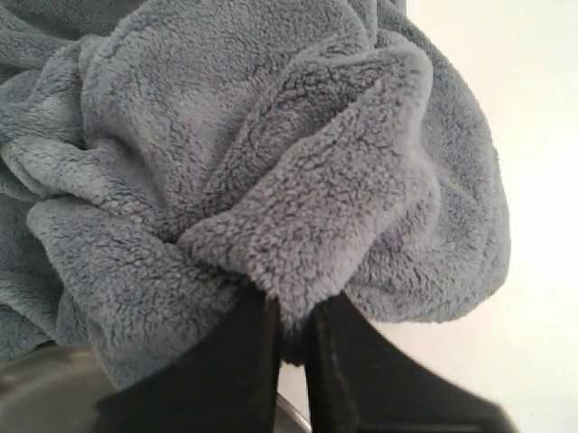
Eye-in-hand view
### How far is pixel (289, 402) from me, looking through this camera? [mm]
210

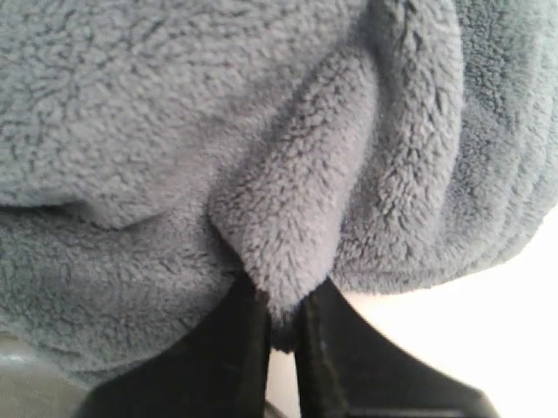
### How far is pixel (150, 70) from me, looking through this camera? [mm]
74

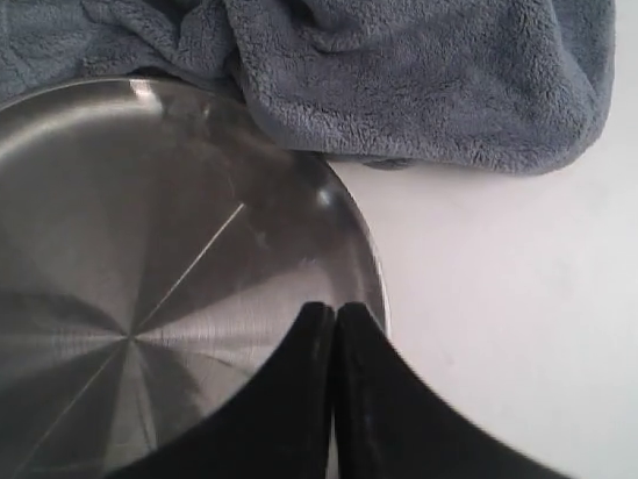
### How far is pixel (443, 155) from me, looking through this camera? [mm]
265

